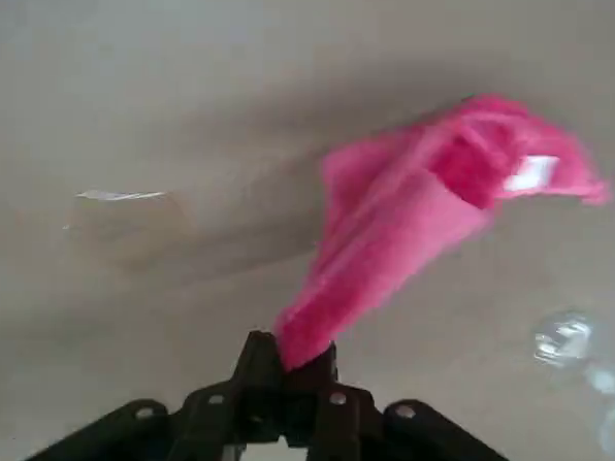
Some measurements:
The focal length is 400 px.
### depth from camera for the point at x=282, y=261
12.2 in

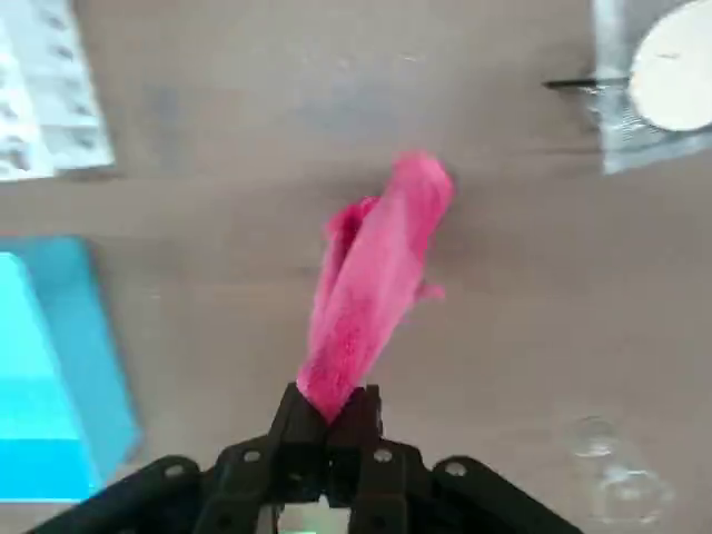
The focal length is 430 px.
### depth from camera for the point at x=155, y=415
23.6 in

